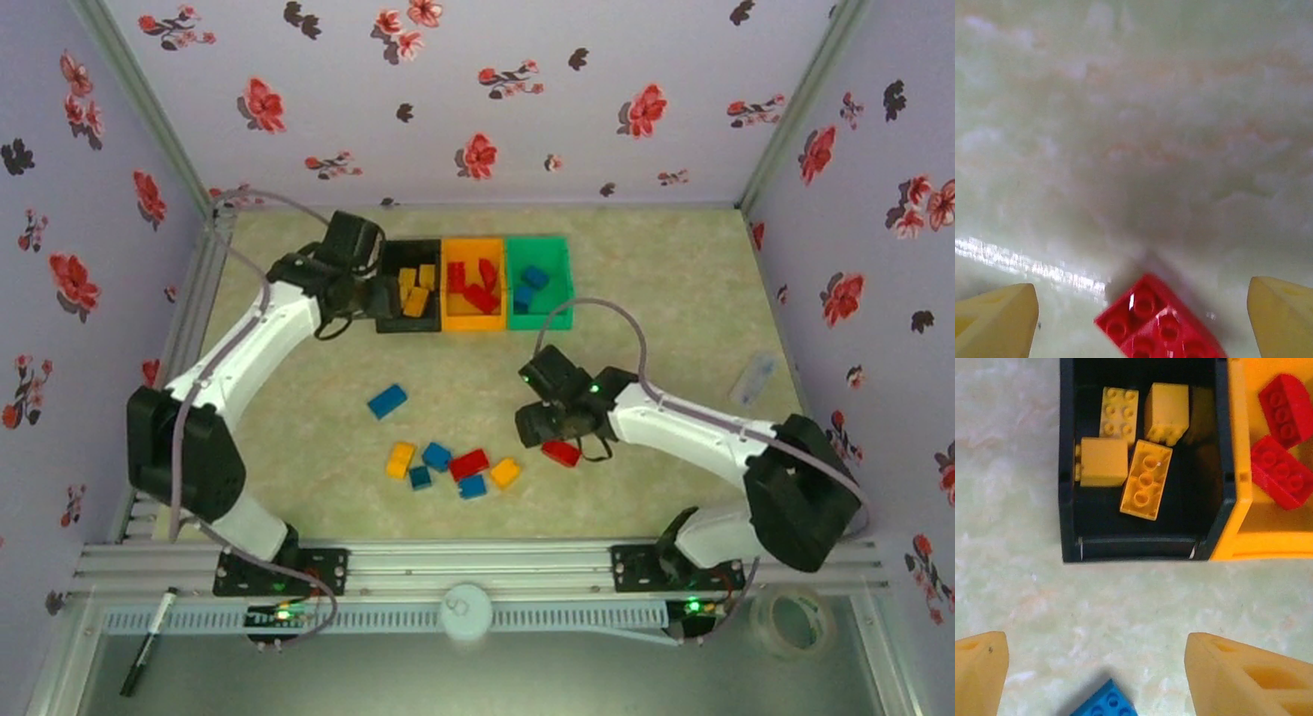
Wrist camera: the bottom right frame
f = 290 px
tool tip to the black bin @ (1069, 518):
115 millimetres
